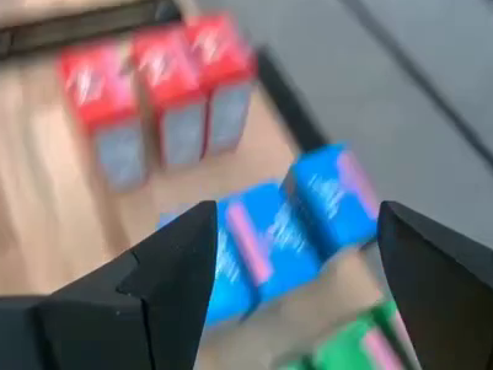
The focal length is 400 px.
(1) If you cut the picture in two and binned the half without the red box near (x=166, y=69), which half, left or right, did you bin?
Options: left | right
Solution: right
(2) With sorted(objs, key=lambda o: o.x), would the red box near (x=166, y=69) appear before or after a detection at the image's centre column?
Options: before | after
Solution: before
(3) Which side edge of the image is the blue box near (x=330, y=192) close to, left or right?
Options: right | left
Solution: right
